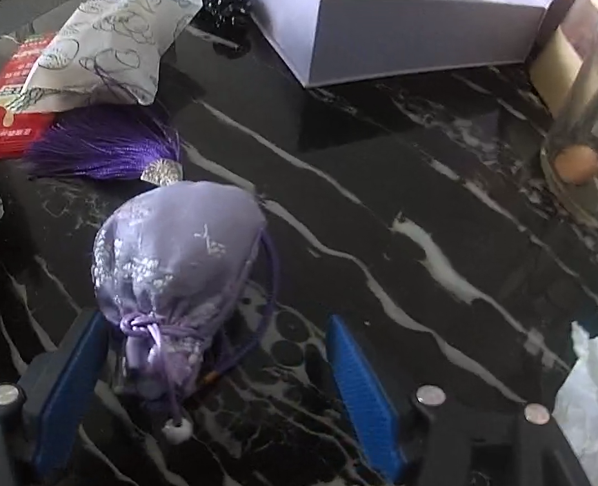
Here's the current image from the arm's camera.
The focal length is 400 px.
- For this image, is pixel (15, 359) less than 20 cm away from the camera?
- Yes
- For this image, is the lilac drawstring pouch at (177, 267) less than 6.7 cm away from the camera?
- No
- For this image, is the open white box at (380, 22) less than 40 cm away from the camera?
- Yes
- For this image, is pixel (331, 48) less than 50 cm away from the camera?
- Yes
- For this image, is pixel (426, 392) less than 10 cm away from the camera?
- Yes
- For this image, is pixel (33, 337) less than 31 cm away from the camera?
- Yes
